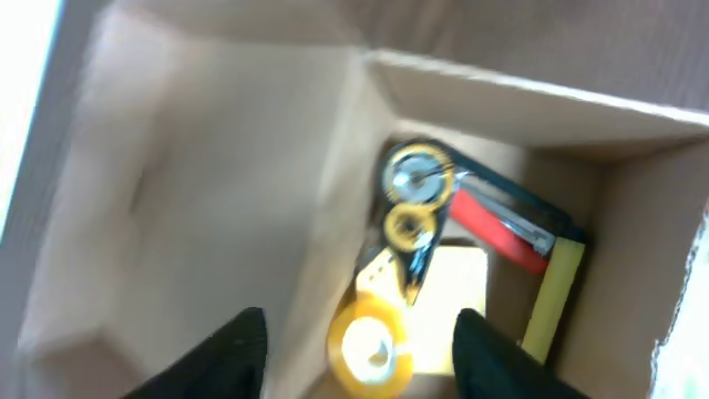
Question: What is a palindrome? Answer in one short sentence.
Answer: A palindrome is a word or phrase that reads the same forwards and backwards.

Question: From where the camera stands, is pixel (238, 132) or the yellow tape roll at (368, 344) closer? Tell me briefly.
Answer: Pixel (238, 132), by the look of it.

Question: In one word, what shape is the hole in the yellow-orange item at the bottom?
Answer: Round

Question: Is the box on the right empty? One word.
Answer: No

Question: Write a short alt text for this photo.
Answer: A blurry view from above of a gripper over an open cardboard box holding a few small items.

